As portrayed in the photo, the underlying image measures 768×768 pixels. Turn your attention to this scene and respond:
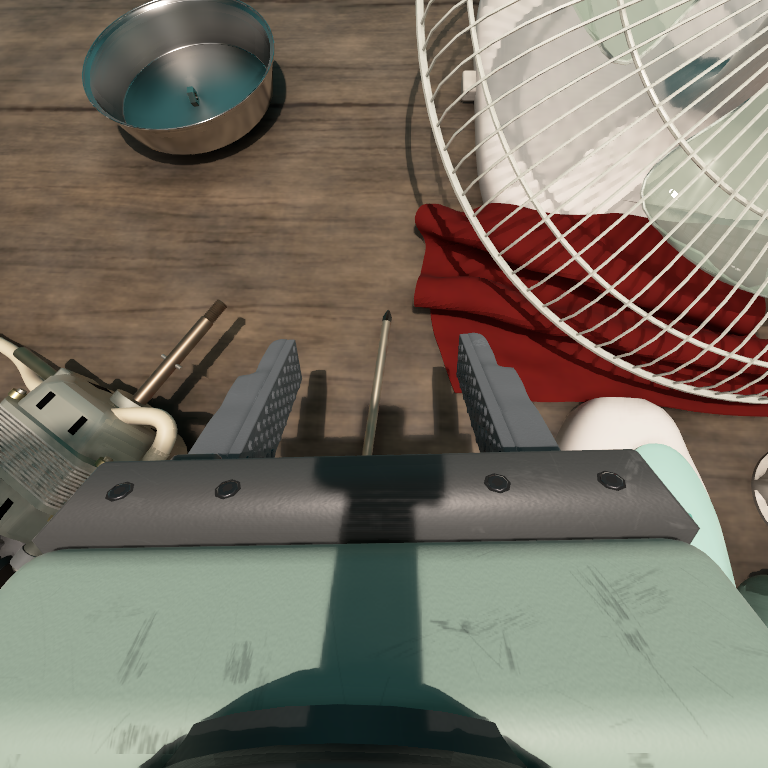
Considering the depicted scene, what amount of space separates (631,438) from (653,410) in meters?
0.024

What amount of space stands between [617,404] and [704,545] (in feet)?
0.258

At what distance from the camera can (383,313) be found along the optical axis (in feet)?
0.889

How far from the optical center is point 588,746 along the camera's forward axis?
0.132 feet

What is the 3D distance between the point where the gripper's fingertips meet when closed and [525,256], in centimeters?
14.5

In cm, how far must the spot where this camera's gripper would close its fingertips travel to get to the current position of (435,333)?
10.9

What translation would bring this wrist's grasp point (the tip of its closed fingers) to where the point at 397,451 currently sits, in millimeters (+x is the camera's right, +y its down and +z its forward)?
(11, 54, 79)

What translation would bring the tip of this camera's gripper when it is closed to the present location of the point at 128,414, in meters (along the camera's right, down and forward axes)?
(-0.122, 0.026, 0.023)

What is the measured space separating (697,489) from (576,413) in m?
0.068

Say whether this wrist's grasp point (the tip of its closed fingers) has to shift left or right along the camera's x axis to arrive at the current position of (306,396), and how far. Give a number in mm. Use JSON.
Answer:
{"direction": "left", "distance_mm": 49}

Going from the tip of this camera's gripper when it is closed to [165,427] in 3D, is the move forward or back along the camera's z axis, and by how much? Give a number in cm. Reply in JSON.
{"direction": "forward", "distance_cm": 2.1}

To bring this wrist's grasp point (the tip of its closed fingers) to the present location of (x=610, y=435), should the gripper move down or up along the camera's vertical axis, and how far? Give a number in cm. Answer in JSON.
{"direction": "down", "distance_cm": 4.0}

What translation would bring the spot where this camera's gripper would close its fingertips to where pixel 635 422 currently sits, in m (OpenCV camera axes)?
(0.144, 0.033, 0.051)

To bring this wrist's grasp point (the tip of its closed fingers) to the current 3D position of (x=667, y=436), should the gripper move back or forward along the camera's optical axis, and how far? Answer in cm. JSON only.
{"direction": "forward", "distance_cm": 4.8}

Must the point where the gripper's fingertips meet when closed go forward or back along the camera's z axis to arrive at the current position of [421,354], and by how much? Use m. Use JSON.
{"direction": "forward", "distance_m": 0.097}

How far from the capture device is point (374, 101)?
13.04 inches

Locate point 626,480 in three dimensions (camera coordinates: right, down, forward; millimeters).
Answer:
(44, 18, 70)

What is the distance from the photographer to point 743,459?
23.3 cm

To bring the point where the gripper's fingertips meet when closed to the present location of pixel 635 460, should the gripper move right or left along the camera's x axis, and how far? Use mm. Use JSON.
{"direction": "right", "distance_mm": 51}

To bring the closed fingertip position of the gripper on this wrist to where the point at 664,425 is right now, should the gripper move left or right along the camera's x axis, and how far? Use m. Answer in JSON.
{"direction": "right", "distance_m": 0.160}
